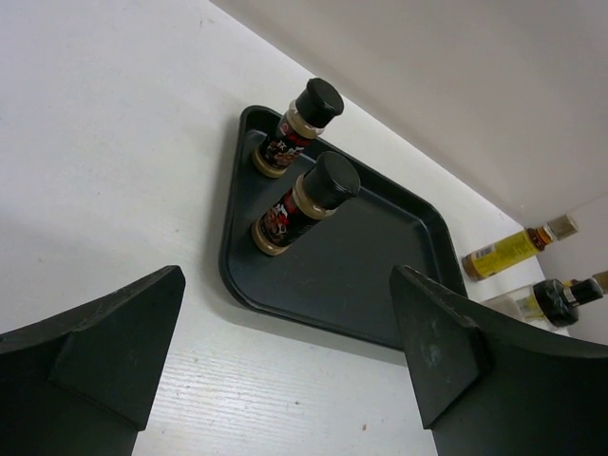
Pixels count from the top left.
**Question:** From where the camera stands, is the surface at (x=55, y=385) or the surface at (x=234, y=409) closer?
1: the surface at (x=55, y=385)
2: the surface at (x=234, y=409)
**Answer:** 1

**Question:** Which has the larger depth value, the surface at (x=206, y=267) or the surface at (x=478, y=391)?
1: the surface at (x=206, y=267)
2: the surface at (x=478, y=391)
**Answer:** 1

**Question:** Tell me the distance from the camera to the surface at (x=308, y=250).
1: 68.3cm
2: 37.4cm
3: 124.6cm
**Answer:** 2

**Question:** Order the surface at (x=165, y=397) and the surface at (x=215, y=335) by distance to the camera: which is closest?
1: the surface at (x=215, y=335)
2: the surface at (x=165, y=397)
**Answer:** 2

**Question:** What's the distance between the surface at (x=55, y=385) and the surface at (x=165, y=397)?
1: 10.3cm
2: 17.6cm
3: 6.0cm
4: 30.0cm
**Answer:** 2

